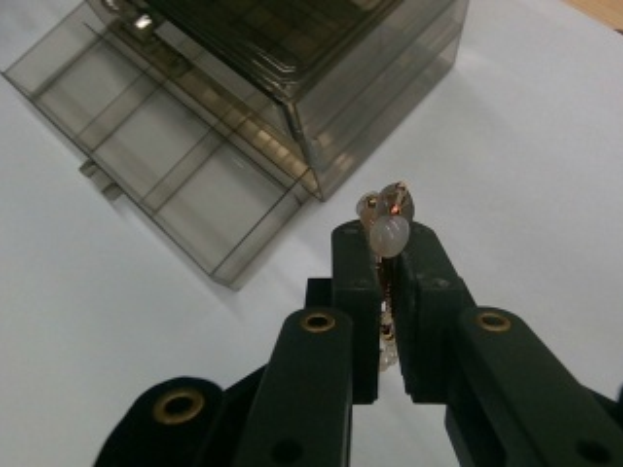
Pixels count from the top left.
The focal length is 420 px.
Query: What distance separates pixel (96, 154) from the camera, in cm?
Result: ~30.1 cm.
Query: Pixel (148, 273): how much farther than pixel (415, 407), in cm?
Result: ~5.3 cm.
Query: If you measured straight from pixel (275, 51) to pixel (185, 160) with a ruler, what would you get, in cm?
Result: ~12.1 cm.
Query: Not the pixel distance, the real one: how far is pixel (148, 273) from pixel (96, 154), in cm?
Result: ~9.8 cm.
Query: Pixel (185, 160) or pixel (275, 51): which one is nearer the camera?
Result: Pixel (275, 51).
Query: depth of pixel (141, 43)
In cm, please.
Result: ~25.4 cm.
